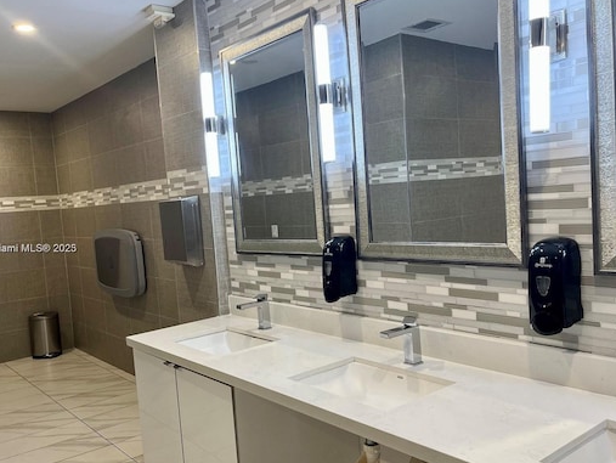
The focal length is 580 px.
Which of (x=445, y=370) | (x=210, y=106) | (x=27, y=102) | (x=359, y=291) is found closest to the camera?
(x=445, y=370)

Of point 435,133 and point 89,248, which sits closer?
point 435,133

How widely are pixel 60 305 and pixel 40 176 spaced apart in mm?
1311

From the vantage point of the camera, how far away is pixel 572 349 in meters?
1.61

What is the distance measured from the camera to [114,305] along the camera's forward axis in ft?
16.0

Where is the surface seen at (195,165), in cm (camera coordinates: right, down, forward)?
(-60, -35, 306)

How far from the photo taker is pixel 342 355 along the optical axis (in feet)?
6.89

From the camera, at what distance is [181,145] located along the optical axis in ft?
10.3

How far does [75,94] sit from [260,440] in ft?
12.8

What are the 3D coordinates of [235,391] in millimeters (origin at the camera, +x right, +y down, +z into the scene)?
(-254, 559, 1990)

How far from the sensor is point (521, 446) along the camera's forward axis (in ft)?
4.10

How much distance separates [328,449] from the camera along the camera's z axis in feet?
7.50

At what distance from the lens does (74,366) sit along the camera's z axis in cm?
526

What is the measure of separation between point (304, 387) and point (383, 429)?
1.38ft

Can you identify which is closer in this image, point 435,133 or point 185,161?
point 435,133

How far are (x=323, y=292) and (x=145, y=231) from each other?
2.32m

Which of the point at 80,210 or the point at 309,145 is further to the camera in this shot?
the point at 80,210

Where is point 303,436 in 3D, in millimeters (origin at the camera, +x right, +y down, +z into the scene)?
(-19, 794, 2201)

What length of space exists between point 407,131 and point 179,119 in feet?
5.01

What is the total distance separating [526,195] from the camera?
5.49 feet

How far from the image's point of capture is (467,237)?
1.84m

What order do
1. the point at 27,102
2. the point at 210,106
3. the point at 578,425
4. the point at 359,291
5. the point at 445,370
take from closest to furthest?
the point at 578,425, the point at 445,370, the point at 359,291, the point at 210,106, the point at 27,102

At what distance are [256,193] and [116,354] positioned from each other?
293 cm
